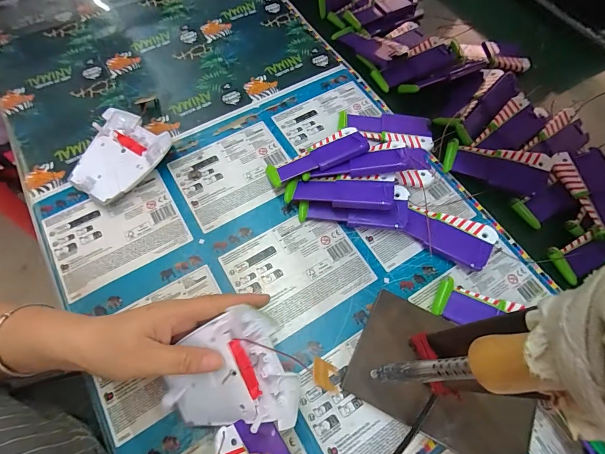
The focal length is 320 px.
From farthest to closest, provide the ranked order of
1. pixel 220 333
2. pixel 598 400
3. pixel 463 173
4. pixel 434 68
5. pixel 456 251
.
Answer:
pixel 434 68
pixel 463 173
pixel 456 251
pixel 220 333
pixel 598 400

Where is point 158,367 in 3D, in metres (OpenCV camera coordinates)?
(-0.109, 0.106, 0.243)

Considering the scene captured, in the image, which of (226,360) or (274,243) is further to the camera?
(274,243)

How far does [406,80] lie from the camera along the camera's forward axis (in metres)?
0.462

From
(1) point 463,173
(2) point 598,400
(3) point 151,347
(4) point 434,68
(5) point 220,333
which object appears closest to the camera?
(2) point 598,400

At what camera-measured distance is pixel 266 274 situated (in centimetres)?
34.2

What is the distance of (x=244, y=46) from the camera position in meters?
0.484

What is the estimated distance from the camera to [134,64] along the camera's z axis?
45.9 centimetres

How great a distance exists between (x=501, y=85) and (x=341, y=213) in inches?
11.23

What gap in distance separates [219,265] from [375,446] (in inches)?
8.81

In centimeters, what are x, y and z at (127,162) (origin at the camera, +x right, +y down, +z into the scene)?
(-20.3, -7.5, 37.4)

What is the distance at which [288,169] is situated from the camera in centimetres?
37.7

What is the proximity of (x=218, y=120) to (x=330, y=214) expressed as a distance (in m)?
0.198

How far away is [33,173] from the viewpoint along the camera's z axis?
0.381 metres

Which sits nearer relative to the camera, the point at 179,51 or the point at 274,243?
the point at 274,243

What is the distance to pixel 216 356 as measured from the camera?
0.851 ft

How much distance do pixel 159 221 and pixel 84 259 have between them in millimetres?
83

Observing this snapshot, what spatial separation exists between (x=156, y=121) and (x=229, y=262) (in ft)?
0.713

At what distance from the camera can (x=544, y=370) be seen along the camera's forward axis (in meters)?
0.108

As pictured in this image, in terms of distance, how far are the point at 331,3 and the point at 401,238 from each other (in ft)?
1.361

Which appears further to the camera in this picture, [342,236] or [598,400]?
[342,236]

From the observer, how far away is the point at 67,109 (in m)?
0.422

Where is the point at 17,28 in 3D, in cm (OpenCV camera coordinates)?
(-42.4, -29.5, 48.0)
